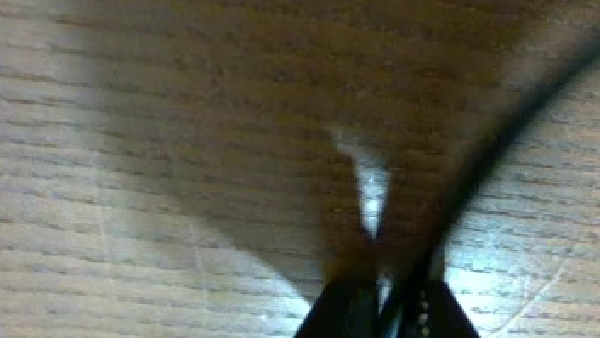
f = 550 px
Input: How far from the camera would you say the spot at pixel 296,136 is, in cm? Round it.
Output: Roughly 8 cm.
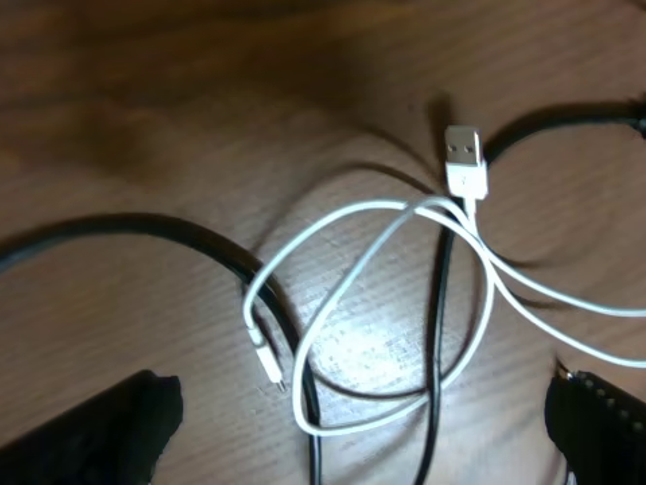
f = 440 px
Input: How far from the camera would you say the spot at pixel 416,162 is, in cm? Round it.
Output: Roughly 16 cm.
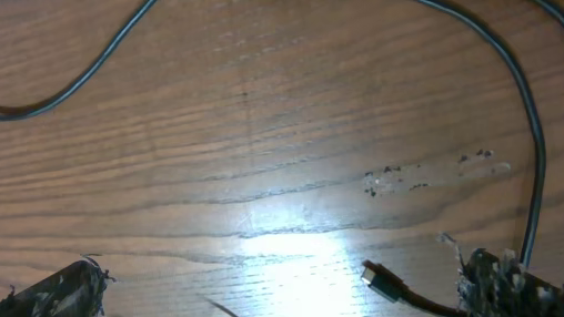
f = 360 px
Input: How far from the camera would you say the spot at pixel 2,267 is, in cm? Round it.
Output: Roughly 28 cm.
